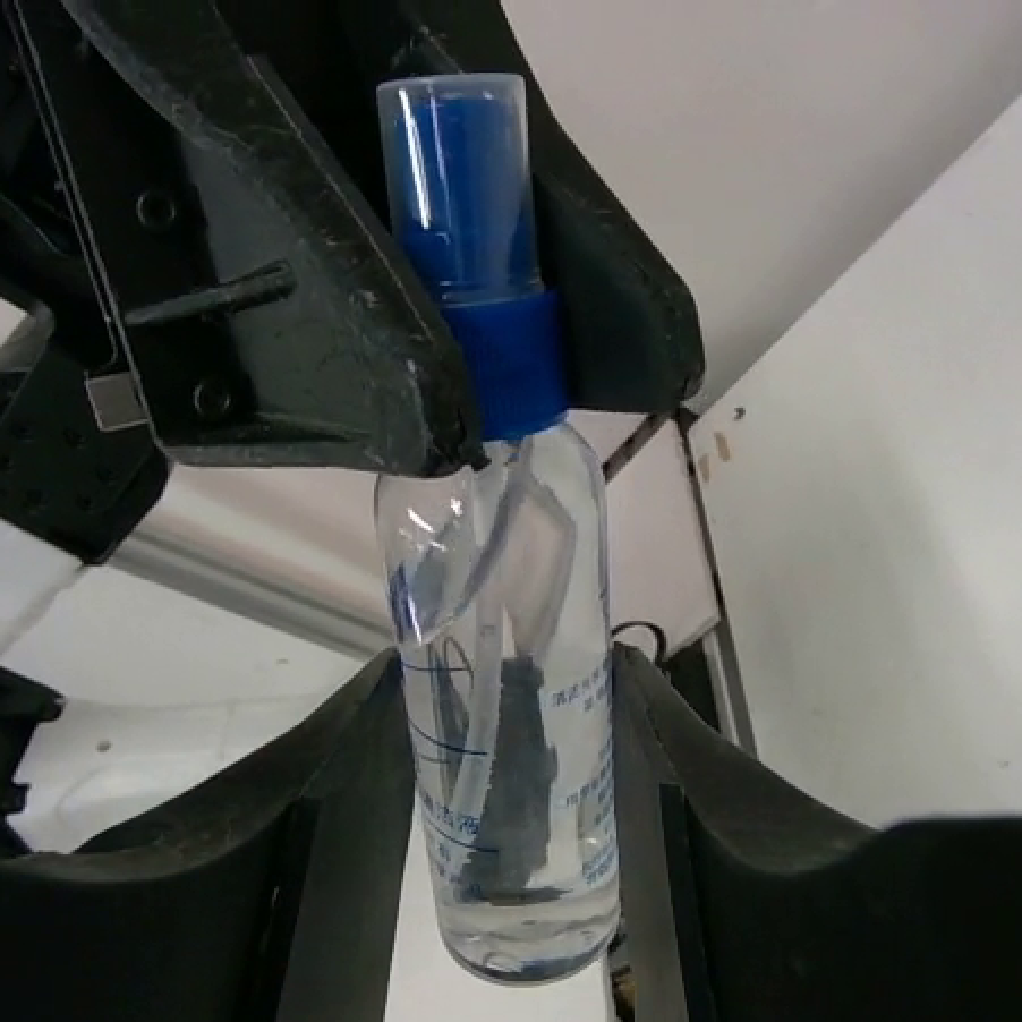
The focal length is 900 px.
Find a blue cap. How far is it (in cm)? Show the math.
Pixel: (456, 130)
Endpoints: (446, 78), (501, 439)
Size in pixels = sqrt((501 - 446)^2 + (439 - 78)^2) = 365 px
Real size ≈ 3.9 cm
Distance = focal length * real size / size in pixels = 900 * 3.9 / 365 = 9.6 cm
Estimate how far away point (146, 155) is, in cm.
13.4
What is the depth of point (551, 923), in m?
0.13
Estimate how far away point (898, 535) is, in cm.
42.4
